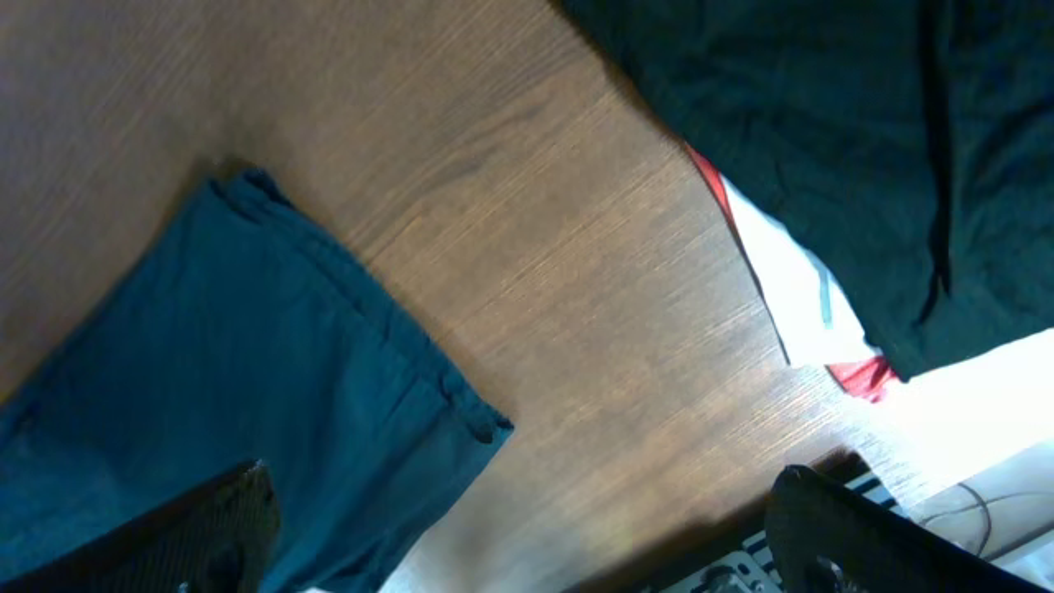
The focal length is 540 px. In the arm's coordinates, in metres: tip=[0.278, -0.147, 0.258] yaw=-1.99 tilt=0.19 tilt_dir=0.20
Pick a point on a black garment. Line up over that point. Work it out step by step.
Black garment: pixel (865, 107)
Where the gripper would land: (570, 237)
Error right in the picture ≈ 0.160 m
Error up in the picture ≈ 0.080 m
Picture right, in the arm's axes = (cos(yaw), sin(yaw)) = (cos(-1.99), sin(-1.99)) = (-0.407, -0.913)
Picture up, in the arm's axes = (-sin(yaw), cos(yaw)) = (0.913, -0.407)
Move = error right × picture right + error up × picture up = 0.160 × (-0.407, -0.913) + 0.080 × (0.913, -0.407) = (0.008, -0.179) m
Target = tip + move = (0.278, -0.147) + (0.008, -0.179) = (0.286, -0.326) m
Length of the move = √(0.008² + (-0.179)²) = 0.179 m
Lined up already (within 0.02 m)? 0.179 ≥ 0.02, so no
